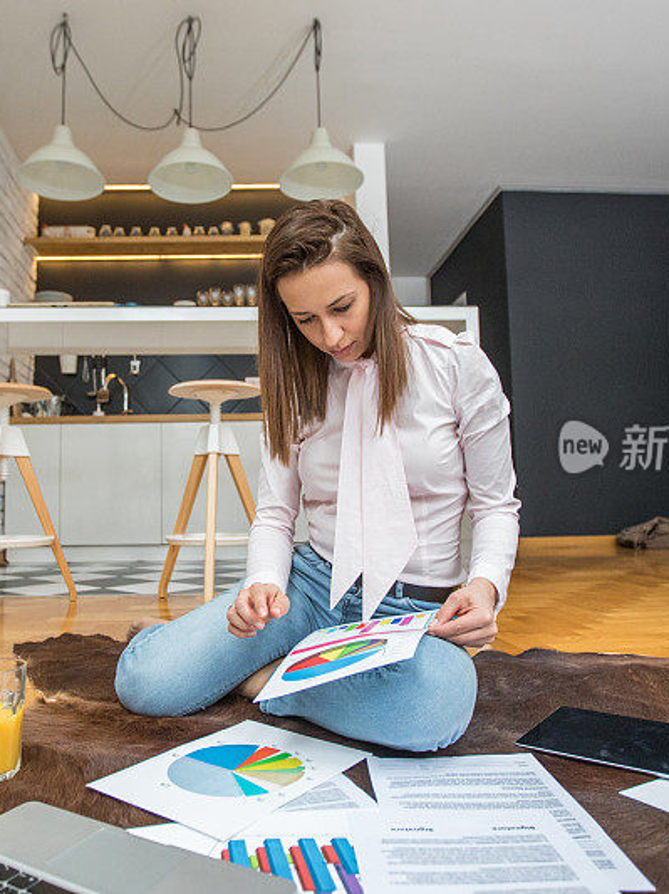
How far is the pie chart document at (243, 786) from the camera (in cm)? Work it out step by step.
Edges: (89, 788), (364, 753)
True size ~ 31.9 cm
Size in pixels = sqrt((364 - 89)**2 + (788 - 753)**2) = 277 px
Focal length ~ 710 px
Distance = focal length * true size / size in pixels = 710 * 31.9 / 277 = 81.8 cm
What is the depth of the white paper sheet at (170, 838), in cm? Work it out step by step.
Edges: (129, 829), (221, 853)
True size ~ 9.1 cm
Size in pixels = sqrt((221 - 129)**2 + (853 - 829)**2) = 95 px
Distance = focal length * true size / size in pixels = 710 * 9.1 / 95 = 68.0 cm
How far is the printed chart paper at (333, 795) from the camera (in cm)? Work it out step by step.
Edges: (280, 808), (373, 799)
True size ~ 10.0 cm
Size in pixels = sqrt((373 - 280)**2 + (808 - 799)**2) = 93 px
Distance = focal length * true size / size in pixels = 710 * 10.0 / 93 = 76.3 cm
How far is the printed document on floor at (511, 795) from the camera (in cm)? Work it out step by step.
Edges: (370, 782), (653, 885)
True size ~ 32.7 cm
Size in pixels = sqrt((653 - 370)**2 + (885 - 782)**2) = 301 px
Distance = focal length * true size / size in pixels = 710 * 32.7 / 301 = 77.1 cm
